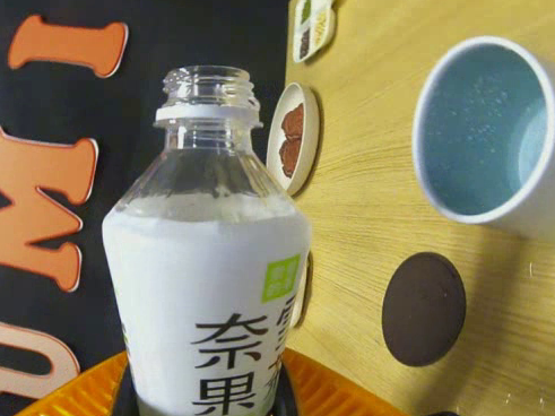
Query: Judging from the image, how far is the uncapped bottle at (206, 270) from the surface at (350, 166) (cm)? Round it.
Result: 38 cm
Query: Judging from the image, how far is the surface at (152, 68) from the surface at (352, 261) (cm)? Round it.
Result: 63 cm
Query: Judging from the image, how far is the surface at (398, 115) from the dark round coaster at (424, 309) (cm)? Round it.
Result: 22 cm
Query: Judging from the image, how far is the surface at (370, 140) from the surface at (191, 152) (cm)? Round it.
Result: 34 cm
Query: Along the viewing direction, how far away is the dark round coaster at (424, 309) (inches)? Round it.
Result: 10 in
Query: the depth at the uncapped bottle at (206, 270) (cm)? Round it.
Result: 8 cm
